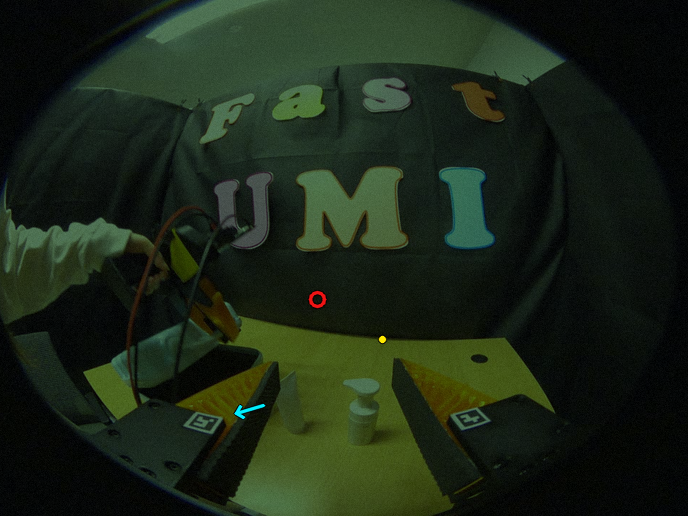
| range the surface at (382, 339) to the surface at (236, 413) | 0.74 m |
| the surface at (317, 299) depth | 0.80 m |
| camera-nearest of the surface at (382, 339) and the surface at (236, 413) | The surface at (236, 413) |
